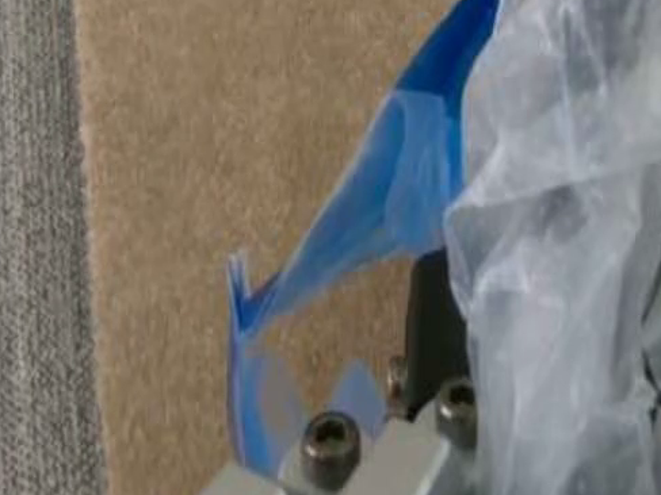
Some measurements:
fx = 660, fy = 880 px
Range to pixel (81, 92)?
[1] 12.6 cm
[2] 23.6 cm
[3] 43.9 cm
3
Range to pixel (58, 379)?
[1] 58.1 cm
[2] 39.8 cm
2
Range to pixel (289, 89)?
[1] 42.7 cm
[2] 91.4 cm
1
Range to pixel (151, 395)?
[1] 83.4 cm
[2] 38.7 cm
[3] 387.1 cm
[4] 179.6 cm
2
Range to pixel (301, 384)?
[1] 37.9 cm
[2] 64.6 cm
1
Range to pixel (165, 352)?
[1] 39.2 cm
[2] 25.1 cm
1
